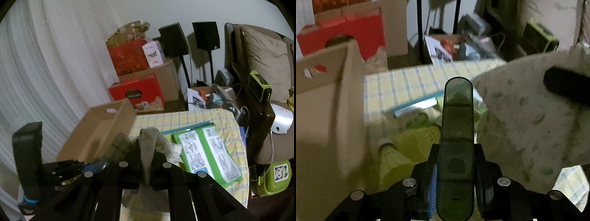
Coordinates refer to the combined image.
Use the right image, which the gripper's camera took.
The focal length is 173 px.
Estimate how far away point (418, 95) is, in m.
0.311
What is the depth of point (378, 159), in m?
0.225
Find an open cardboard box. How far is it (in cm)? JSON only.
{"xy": [309, 126], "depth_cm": 24.0}
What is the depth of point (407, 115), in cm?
28.0
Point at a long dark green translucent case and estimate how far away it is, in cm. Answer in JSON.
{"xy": [457, 138], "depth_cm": 11.1}
